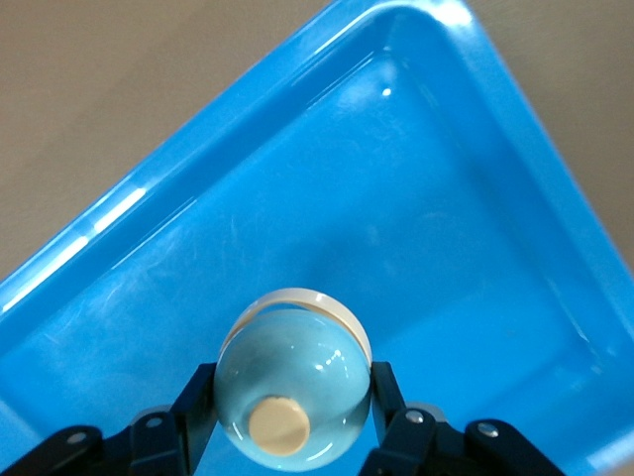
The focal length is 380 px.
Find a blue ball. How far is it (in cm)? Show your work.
Location: (293, 371)
Edges: (214, 389), (369, 389)
Apparent span = 369 - 214 = 155 px
Actual span ~ 5.3 cm
Distance from the camera = focal length * actual span / apparent span = 380 * 5.3 / 155 = 13.0 cm
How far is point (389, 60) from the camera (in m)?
0.18
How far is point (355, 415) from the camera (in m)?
0.13
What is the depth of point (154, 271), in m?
0.20
